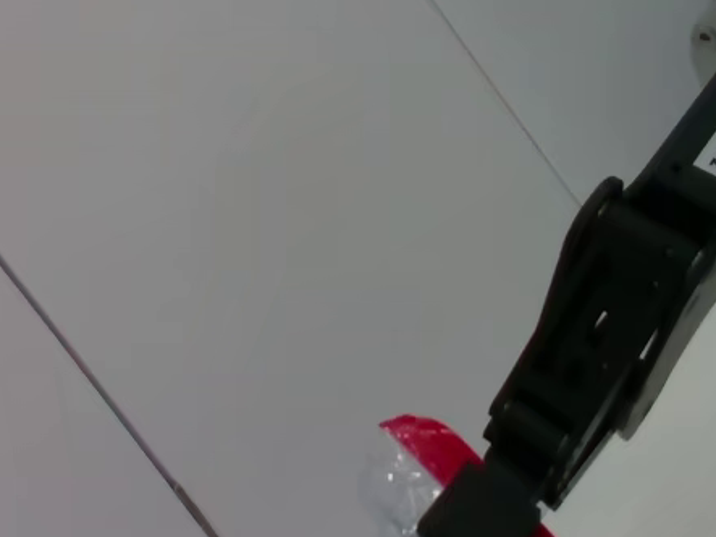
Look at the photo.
Question: How far does point x=181, y=490 lie from the point of view of this shot (inches)?
Answer: 17.7

Question: camera to point x=644, y=455 distance pls
Give it in inches.
Answer: 23.7

Question: Next, the distance between point x=70, y=122 and point x=589, y=33. Give it in inches.
Answer: 17.1

Question: Distance from point x=248, y=143 to point x=644, y=455 (inches)?
Answer: 12.0

Question: How big is the depth gap between point x=589, y=33 and point x=188, y=254 (inches)?
Answer: 10.5

Question: From where this photo was taken, how far away is point x=70, y=122 (inches)?
Answer: 18.8

Question: Distance of point x=248, y=143 from the lens (inches)?
Answer: 20.8

Question: Tell me the distance between the camera and point x=508, y=193. Give it in inches.
Answer: 25.3

